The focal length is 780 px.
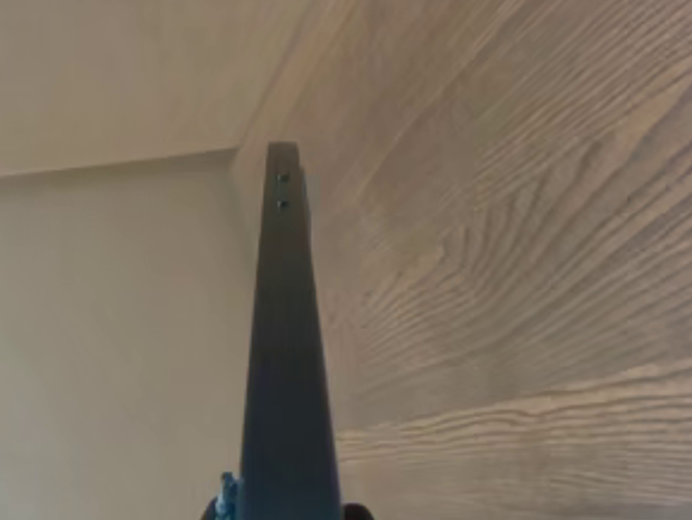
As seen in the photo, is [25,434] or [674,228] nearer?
[674,228]

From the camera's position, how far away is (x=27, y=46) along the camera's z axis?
63.6 cm

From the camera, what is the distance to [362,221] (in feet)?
2.288

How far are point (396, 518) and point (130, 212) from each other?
1.593 feet

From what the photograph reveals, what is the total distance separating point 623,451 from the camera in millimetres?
446

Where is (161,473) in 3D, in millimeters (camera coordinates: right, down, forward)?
(-221, 254, 919)

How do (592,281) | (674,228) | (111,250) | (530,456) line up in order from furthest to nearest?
(111,250) > (530,456) > (592,281) > (674,228)

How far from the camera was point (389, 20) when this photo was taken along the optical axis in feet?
1.917

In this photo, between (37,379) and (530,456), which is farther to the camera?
(37,379)

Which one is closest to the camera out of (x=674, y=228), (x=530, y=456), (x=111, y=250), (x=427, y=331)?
(x=674, y=228)

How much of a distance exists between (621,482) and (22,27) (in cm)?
54.4

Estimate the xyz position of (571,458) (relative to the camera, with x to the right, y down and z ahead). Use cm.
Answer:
(14.0, 12.4, 49.1)

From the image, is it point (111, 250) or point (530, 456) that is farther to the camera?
point (111, 250)

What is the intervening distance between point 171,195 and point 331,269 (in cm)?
29.8

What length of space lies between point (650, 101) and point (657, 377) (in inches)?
5.58

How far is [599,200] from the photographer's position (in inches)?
16.61

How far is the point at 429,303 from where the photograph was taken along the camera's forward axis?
0.616 m

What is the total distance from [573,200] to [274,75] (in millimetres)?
455

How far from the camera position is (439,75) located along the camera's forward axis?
1.756 ft

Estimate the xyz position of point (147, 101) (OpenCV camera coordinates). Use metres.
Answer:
(-0.206, -0.163, 0.795)

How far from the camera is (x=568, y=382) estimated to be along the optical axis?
0.478 meters

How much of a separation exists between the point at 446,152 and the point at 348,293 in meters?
0.245

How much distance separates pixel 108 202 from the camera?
950 millimetres
